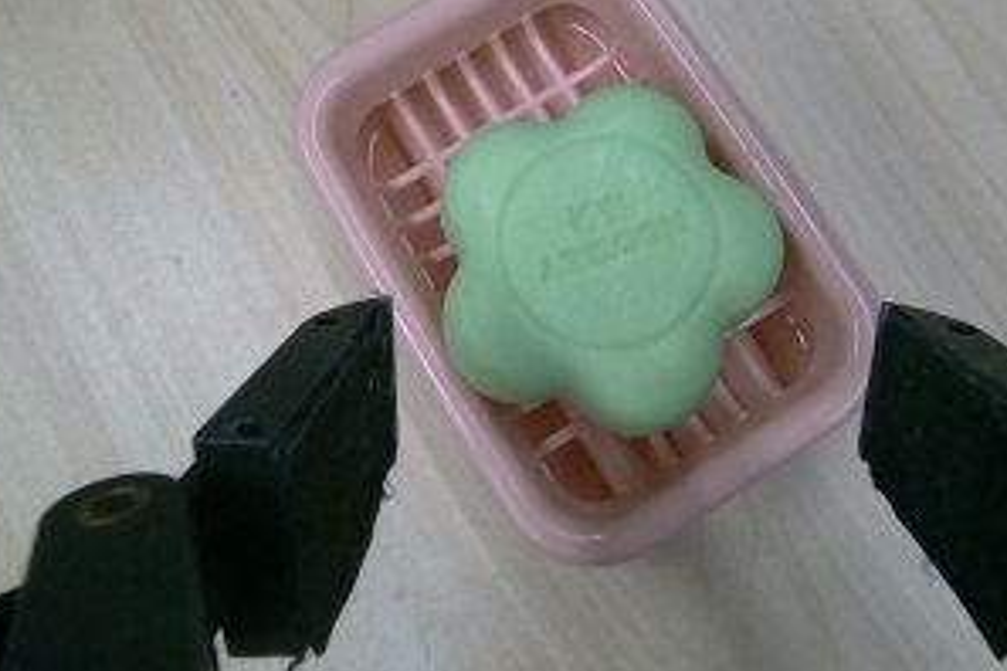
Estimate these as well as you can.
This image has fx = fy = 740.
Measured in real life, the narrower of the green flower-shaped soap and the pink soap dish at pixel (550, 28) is the green flower-shaped soap.
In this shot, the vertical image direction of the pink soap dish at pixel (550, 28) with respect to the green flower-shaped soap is up.
